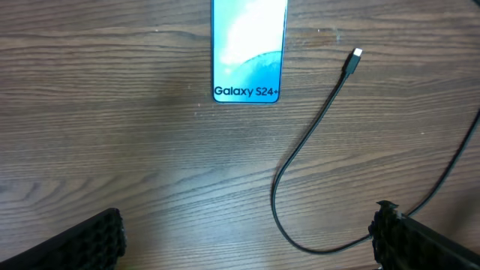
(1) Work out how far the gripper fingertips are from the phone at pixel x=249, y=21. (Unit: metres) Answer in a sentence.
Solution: From the fingertips, the distance to the phone comes to 0.215 meters.
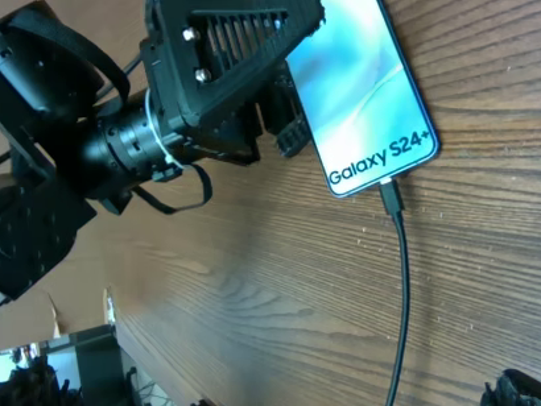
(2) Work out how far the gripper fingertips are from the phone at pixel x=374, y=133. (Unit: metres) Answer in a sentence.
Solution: From the fingertips, the distance to the phone comes to 0.221 meters.
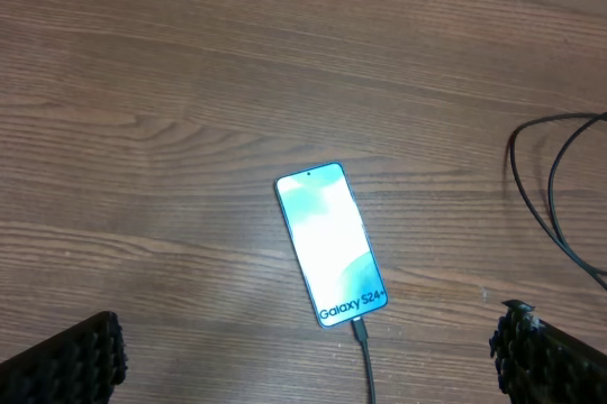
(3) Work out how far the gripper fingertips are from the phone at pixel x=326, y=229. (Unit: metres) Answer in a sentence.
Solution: From the fingertips, the distance to the phone at pixel x=326, y=229 comes to 0.280 meters.
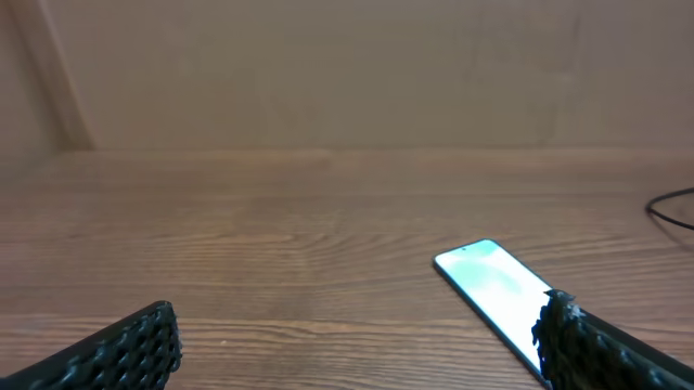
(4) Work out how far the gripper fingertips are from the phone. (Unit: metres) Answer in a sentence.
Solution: From the fingertips, the distance to the phone comes to 0.267 meters.
